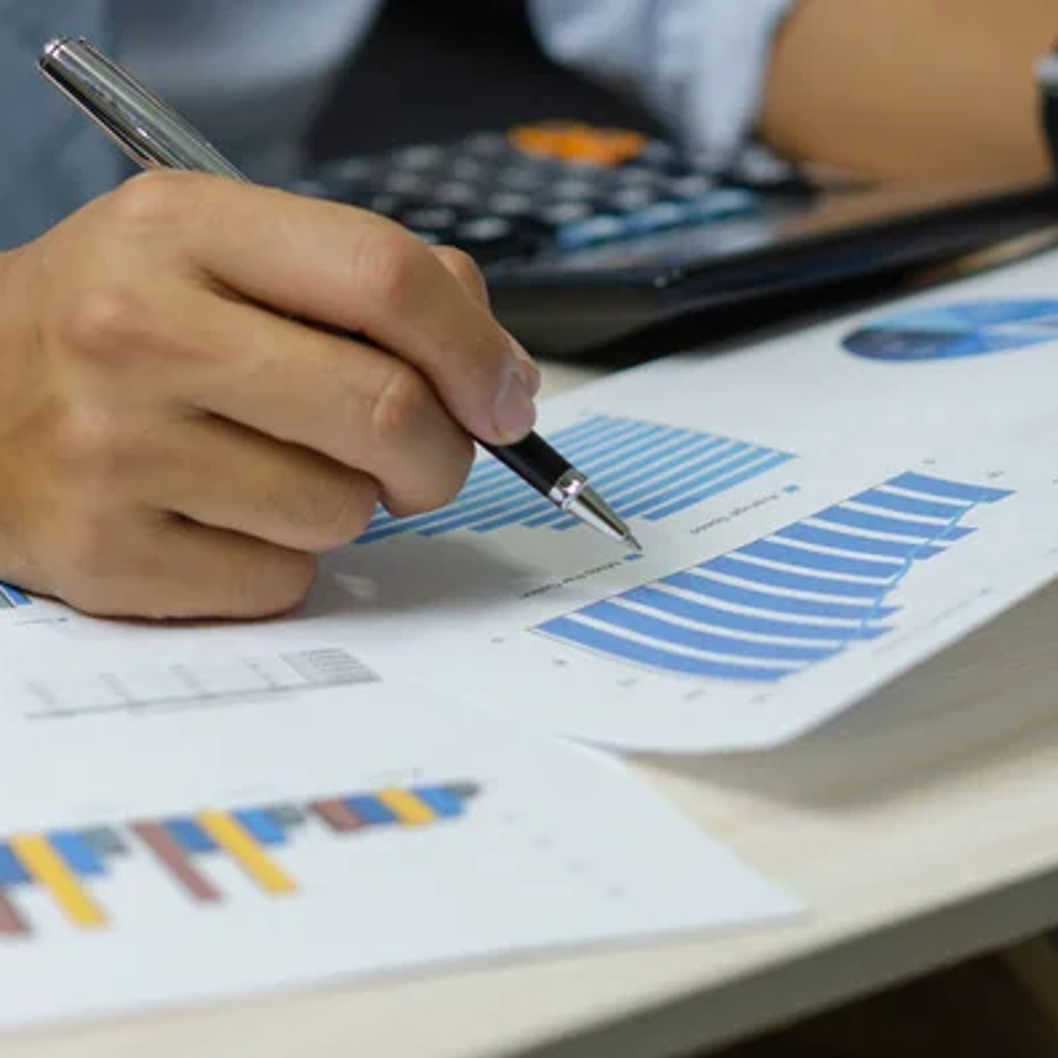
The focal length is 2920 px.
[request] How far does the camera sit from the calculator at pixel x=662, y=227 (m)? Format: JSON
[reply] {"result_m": 0.666}
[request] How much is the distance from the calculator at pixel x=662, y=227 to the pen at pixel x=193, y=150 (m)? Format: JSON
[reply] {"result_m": 0.194}
